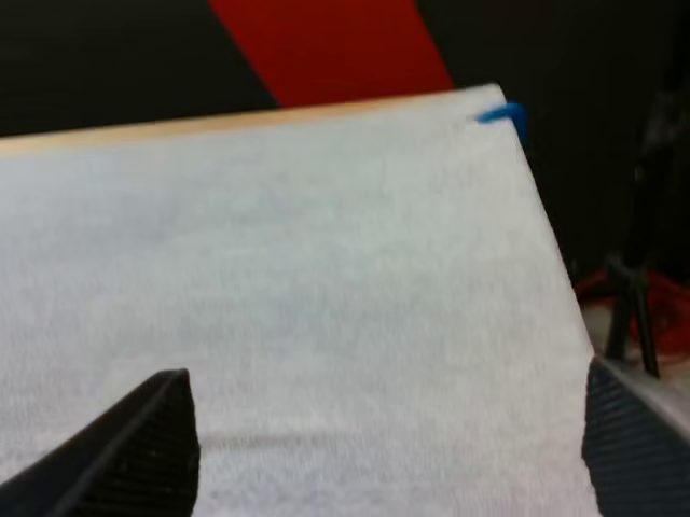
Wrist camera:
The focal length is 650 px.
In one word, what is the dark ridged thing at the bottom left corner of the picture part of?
Gripper
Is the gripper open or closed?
Open
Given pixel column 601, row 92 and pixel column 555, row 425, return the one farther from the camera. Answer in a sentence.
As for pixel column 601, row 92 and pixel column 555, row 425, the farther away is pixel column 601, row 92.
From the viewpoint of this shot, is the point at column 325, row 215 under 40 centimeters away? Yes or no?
No.
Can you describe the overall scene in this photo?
A white, cloth-like sheet covers a flat surface that fills most of the view, with a small blue piece at its far right corner. Beyond it the background is dark, with a broad red band at the top and some dark, thin parts and a red item at the right. Two dark gripper fingers reach in from the bottom left and bottom right.
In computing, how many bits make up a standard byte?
Eight bits
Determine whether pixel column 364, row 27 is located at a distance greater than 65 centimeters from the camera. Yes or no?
Yes.
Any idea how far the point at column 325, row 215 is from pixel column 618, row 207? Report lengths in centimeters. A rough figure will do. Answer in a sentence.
Between the point at column 325, row 215 and pixel column 618, row 207, the distance is 74 centimeters.
